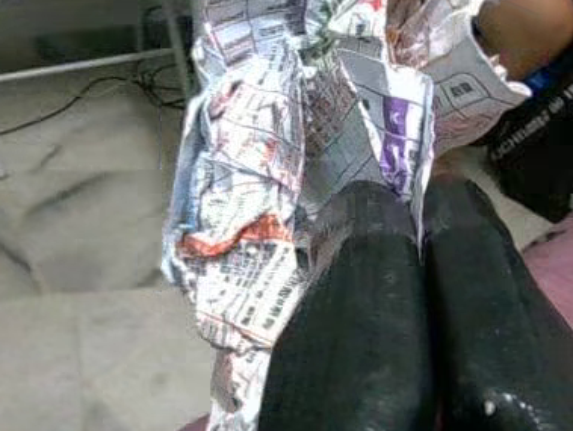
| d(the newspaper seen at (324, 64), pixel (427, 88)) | 0.03 m. |
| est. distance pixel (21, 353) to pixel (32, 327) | 0.04 m. |
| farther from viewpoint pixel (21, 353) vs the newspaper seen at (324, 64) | Pixel (21, 353). |
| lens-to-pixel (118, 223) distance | 1.14 m. |
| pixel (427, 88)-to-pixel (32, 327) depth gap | 0.89 m. |
